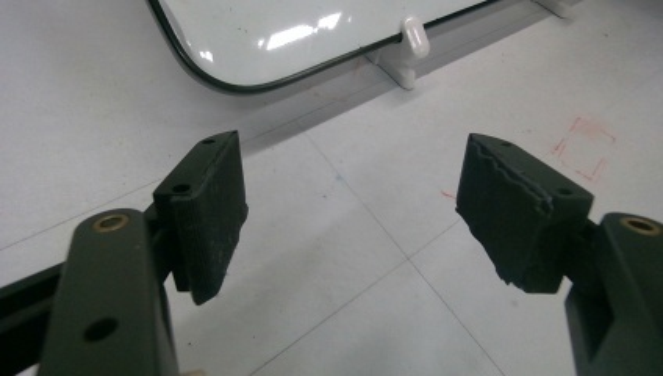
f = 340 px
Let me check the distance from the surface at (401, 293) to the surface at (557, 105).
Estimated: 6.4in.
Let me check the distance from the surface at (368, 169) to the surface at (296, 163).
Estimated: 1.4in.
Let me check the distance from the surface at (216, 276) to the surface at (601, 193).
Estimated: 7.7in.
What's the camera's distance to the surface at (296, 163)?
Close to 6.5in.
